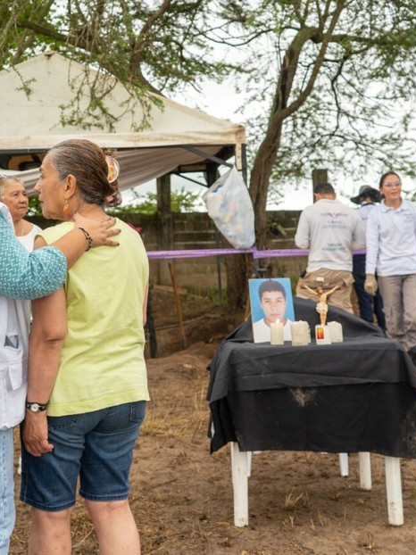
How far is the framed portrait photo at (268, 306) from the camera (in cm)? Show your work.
Opposite edges: (268, 278), (268, 342)
Actual span ≈ 34.1 cm
Span in pixels = 342 - 278 = 64 px
Focal length ≈ 800 px
Depth = focal length × actual span / span in pixels = 800 × 34.1 / 64 = 426.2 cm
